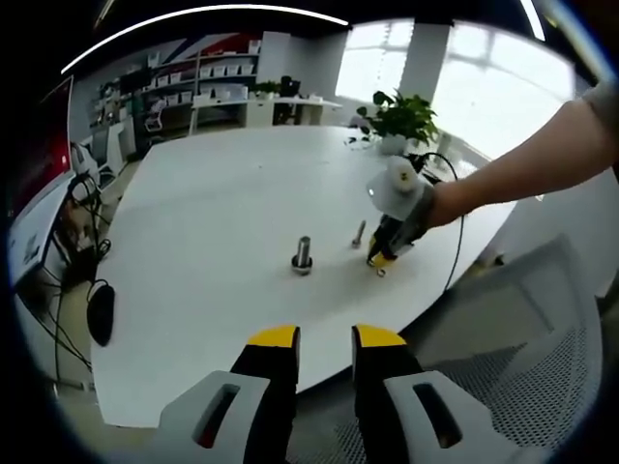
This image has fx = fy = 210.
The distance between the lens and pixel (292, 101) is 2.66 metres.
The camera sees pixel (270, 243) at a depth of 0.38 metres.
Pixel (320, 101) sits 2.98 metres from the camera.
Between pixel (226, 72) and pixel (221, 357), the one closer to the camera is pixel (221, 357).
